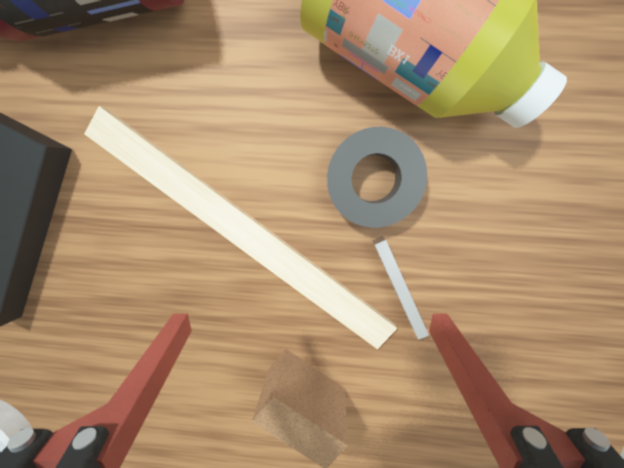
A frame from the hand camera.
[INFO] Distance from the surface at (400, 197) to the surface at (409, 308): 8 cm
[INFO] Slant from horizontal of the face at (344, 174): 0°
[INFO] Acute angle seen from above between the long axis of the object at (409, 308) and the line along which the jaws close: 64°
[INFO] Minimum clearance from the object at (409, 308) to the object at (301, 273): 1 cm
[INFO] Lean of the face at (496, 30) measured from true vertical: 85°
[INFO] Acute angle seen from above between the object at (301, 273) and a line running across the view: 37°
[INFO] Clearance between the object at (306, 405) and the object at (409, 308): 8 cm
